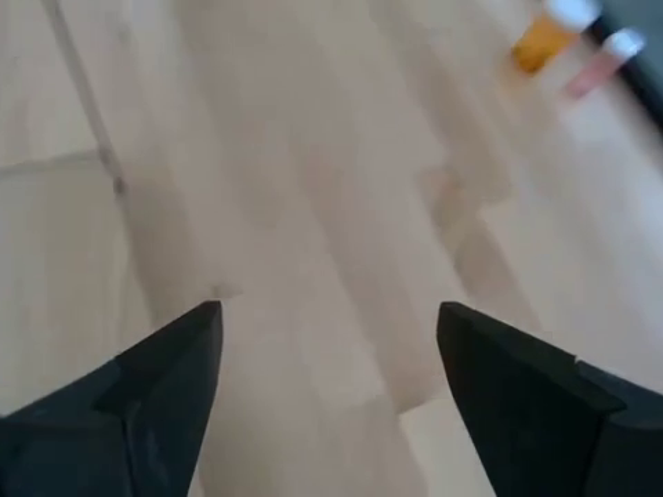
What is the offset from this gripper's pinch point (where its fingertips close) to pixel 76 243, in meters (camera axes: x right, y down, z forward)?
(-0.155, -0.021, 0.148)

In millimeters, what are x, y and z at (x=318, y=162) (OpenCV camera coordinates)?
(-12, -71, 373)

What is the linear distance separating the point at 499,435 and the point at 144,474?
6.3 centimetres

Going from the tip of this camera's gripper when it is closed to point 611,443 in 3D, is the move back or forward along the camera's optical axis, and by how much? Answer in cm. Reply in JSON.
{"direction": "back", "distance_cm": 4.8}

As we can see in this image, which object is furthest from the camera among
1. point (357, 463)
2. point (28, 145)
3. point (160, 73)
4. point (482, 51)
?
point (482, 51)

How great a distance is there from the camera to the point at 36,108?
333mm

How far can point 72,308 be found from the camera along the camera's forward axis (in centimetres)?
24.4

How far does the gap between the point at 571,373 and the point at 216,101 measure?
1.181 feet

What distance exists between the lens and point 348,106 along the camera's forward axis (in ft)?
1.324

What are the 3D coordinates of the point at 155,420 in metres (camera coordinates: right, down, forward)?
(-0.026, 0.025, 0.064)

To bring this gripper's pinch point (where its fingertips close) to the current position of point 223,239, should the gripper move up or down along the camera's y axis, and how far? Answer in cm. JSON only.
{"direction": "up", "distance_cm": 2.5}

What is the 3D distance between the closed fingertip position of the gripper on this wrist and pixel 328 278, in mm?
227

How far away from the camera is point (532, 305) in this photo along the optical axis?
1.210 feet

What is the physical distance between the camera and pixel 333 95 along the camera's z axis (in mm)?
405

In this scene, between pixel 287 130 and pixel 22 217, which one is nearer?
pixel 22 217

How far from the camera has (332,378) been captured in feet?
1.015

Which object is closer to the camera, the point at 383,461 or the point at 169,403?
the point at 169,403

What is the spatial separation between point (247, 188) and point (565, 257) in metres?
0.273

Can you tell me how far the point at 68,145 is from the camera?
1.073ft

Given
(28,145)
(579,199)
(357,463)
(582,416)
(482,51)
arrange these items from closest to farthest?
1. (582,416)
2. (357,463)
3. (28,145)
4. (579,199)
5. (482,51)

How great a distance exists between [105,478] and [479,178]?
398 mm

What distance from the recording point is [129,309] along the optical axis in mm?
251

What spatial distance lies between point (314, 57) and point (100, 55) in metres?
0.187

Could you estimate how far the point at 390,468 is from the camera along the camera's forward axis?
0.971ft

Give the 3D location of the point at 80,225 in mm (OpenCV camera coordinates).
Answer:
(-152, -14, 262)

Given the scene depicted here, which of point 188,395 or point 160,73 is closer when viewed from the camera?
point 188,395
